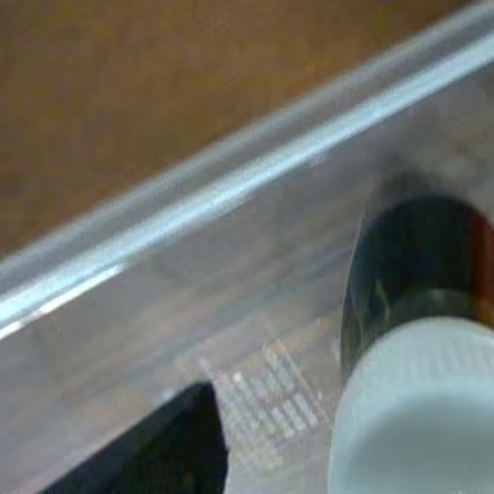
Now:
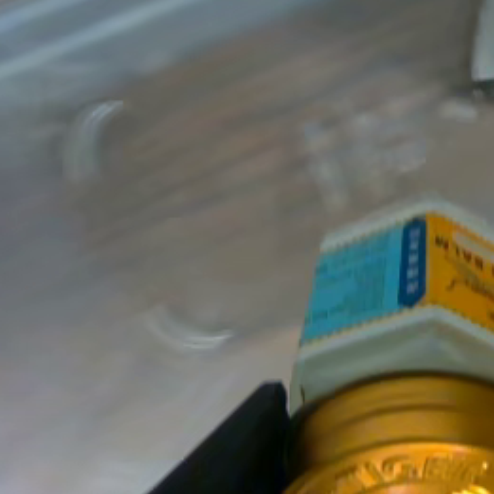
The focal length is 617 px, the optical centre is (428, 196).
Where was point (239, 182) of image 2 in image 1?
hidden
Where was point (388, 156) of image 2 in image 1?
[273, 413]
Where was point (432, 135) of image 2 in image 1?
[325, 381]
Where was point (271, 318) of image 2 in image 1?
out of view
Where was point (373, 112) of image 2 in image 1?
[245, 364]
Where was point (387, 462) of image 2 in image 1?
out of view
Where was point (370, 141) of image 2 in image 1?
[246, 399]
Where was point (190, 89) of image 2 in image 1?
[8, 368]
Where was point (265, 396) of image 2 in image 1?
on the gripper
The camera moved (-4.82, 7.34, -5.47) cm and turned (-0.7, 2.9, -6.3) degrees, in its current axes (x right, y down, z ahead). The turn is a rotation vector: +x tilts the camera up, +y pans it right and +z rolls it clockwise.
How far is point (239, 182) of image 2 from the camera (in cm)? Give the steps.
Same point in image 1: hidden, so can't triangulate
Depth ≈ 23.4 cm
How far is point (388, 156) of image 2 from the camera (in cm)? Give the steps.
Same point in image 1: (273, 413)
Lens distortion: small
With the camera's turn undone = (273, 413) rotated by (0.7, -2.9, 6.3) degrees = (217, 388)
Parallax in y = 388 - 156 = 232 px
Pixels from centre = 388 - 196 = 192 px
Depth = (focal length * move down - pixels from centre * move ahead) / parallax = (617 * 7.34 - 192 * (-5.47)) / 232 = (4528.78 - (-1050.24)) / 232 = 5579.02 / 232 = 24.0 cm
